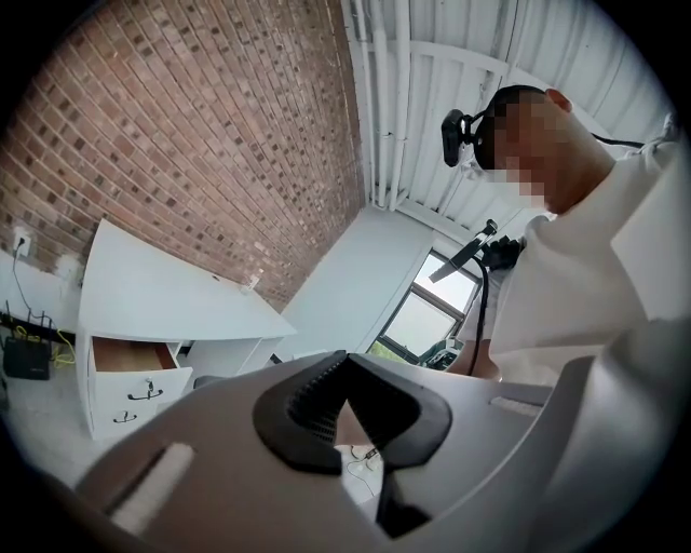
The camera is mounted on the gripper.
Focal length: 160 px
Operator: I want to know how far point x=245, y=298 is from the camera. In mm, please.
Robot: 1047 millimetres
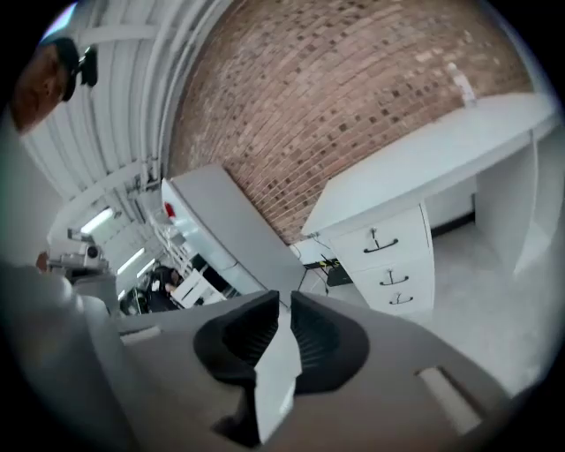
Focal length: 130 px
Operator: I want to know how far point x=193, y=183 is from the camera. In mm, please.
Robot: 933 millimetres
